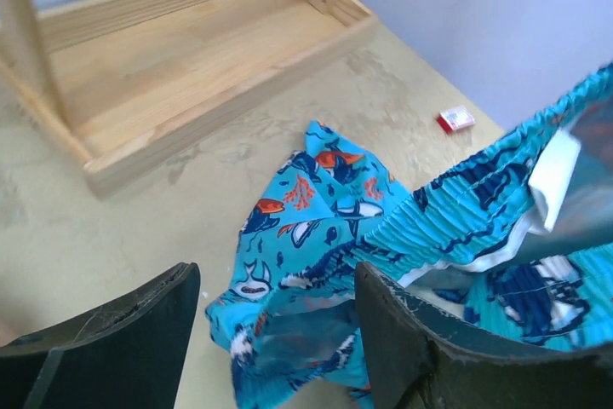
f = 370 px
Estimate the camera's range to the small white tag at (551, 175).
0.132 m
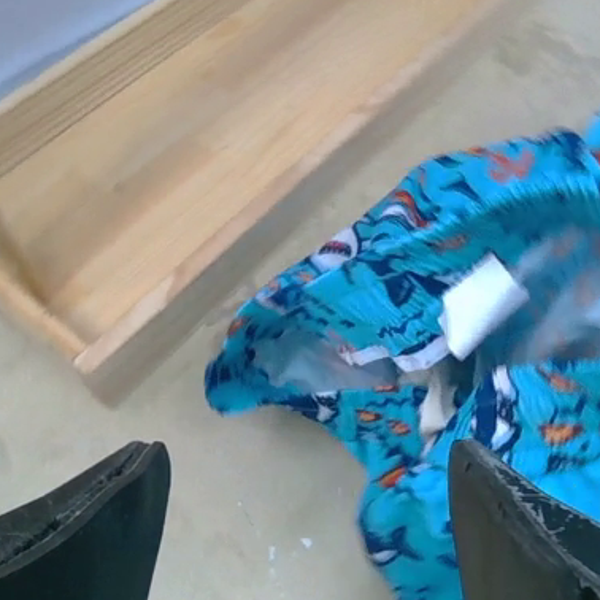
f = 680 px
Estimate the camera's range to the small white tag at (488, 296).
0.228 m
